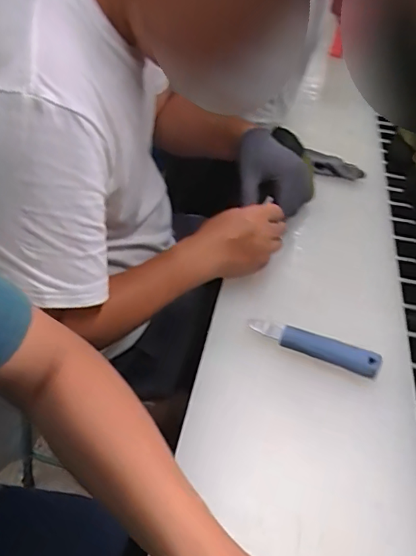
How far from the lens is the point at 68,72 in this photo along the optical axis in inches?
17.46

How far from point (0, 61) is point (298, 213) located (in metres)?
0.501

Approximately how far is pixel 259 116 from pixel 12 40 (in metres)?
0.623

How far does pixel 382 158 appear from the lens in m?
1.132

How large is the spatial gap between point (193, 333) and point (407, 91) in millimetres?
524

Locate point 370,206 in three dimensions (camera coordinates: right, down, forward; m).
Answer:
(0.299, -0.131, 0.916)

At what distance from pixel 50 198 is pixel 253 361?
0.283 m

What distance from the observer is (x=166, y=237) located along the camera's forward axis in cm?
76.9

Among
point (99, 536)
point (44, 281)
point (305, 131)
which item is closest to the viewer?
point (44, 281)

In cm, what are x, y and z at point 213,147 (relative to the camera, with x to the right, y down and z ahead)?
(0.9, -21.4, 82.3)

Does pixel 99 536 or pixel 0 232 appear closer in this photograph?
pixel 0 232

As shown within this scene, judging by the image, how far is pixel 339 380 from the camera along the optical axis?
1.785 feet

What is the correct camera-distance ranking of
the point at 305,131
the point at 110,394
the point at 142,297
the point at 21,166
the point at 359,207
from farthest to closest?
1. the point at 305,131
2. the point at 359,207
3. the point at 142,297
4. the point at 21,166
5. the point at 110,394

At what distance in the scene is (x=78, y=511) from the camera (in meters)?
0.630

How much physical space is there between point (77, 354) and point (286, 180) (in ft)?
1.558

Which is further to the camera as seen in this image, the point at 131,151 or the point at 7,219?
the point at 131,151

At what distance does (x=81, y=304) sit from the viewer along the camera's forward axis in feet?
1.664

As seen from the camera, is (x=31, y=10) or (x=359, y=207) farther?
(x=359, y=207)

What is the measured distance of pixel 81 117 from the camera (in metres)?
0.450

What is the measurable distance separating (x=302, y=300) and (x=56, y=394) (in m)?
0.393

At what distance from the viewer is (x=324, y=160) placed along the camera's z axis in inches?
36.73

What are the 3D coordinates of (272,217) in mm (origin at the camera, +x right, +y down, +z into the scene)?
(81, -76, 630)

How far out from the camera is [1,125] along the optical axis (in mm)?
427
